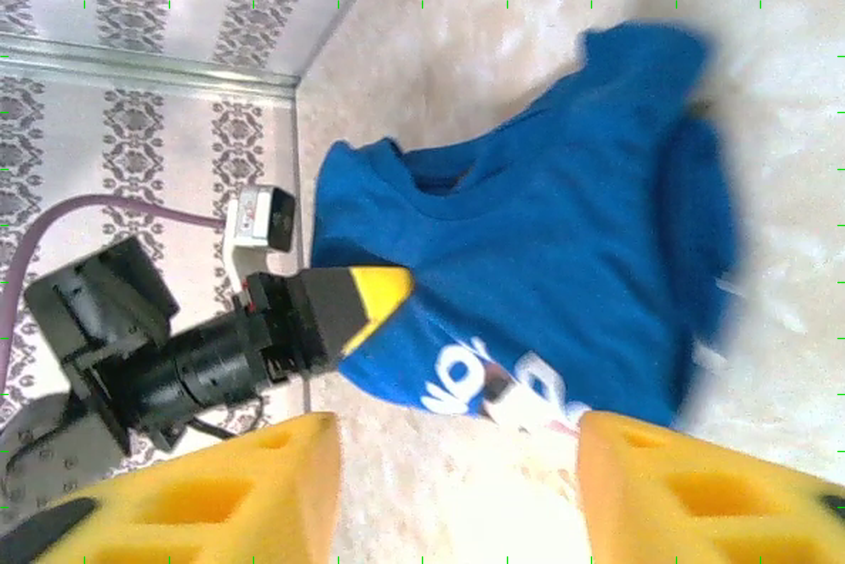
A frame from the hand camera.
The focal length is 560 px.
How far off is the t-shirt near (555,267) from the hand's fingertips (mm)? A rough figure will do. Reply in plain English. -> The t-shirt near (555,267) is located 157 mm from the end effector's fingertips.
